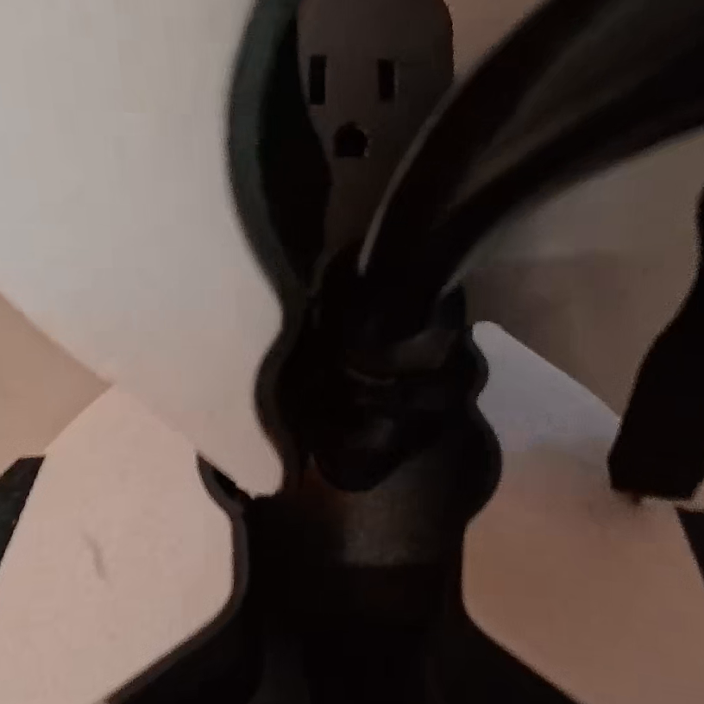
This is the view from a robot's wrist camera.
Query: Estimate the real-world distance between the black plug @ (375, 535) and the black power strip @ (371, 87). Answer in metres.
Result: Approximately 0.068 metres.
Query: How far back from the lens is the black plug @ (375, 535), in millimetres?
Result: Approximately 102 millimetres.
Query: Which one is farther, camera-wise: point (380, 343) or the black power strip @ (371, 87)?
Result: The black power strip @ (371, 87).
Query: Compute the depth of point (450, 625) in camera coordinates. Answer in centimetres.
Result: Approximately 7.3 centimetres.
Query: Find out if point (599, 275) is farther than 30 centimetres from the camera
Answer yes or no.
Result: No.
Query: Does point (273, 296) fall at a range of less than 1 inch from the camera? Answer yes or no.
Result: No.
